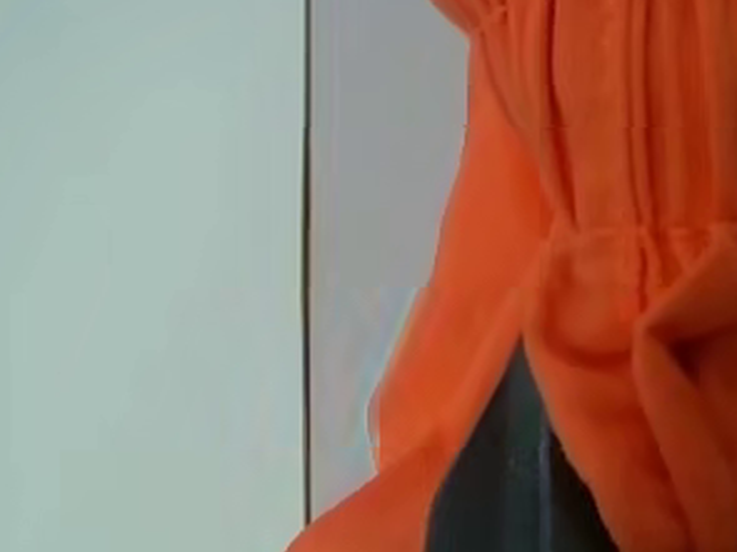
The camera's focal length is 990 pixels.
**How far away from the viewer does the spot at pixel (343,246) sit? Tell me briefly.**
The camera is 349 mm from the spot at pixel (343,246).

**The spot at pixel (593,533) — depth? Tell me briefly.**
61 mm, roughly.

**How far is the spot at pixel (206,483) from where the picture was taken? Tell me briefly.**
Looks like 341 mm.

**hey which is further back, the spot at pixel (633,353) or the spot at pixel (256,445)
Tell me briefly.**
The more distant is the spot at pixel (256,445).

